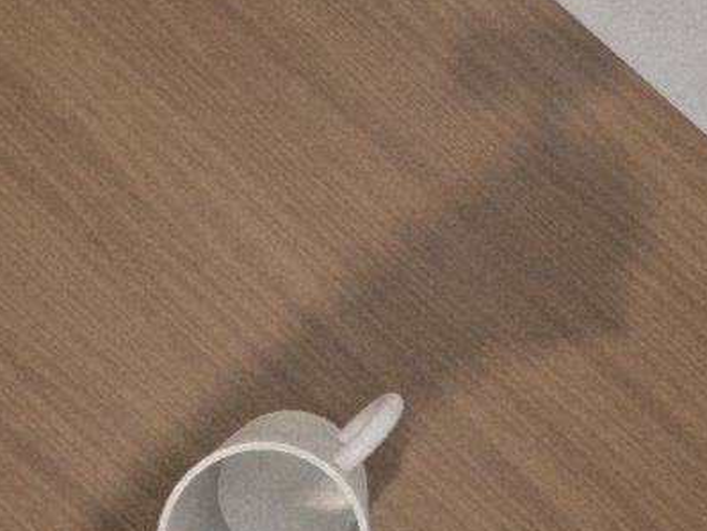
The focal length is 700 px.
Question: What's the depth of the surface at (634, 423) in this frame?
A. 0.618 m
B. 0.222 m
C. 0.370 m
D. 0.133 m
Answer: C

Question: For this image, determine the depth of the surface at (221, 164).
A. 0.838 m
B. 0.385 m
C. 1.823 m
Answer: B

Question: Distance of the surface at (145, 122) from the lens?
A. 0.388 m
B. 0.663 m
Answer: A

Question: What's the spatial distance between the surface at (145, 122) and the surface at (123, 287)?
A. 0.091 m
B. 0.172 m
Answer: A

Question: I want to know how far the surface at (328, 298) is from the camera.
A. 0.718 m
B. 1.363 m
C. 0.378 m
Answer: C

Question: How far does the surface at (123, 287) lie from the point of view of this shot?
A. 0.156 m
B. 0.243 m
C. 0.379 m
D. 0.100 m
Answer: C

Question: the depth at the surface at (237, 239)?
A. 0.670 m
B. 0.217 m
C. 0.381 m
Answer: C

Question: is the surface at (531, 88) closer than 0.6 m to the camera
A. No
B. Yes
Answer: B

